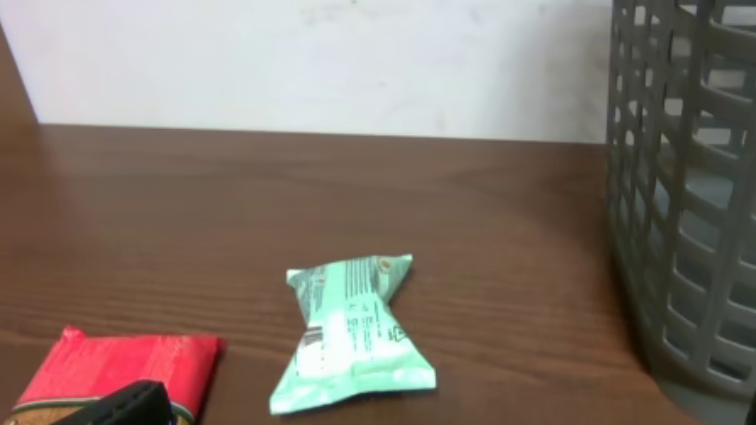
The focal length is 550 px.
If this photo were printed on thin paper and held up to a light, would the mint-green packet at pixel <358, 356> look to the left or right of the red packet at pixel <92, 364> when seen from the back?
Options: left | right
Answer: left
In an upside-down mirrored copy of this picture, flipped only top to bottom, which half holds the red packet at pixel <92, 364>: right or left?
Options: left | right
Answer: left
